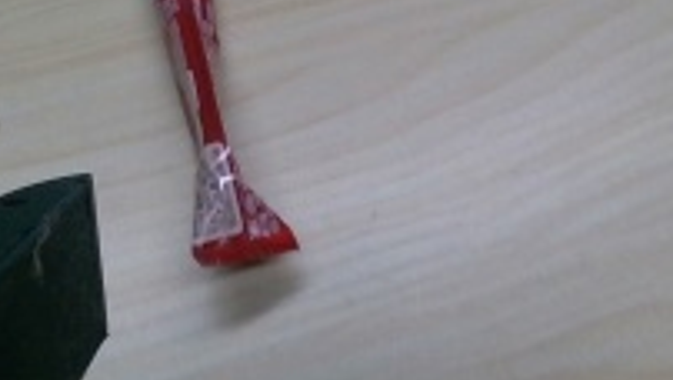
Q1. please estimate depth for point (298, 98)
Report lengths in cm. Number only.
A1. 23

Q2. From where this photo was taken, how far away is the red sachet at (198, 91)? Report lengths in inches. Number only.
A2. 8

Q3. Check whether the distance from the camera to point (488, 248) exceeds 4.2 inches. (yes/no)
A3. Yes.

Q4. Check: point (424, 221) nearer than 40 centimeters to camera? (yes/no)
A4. Yes.

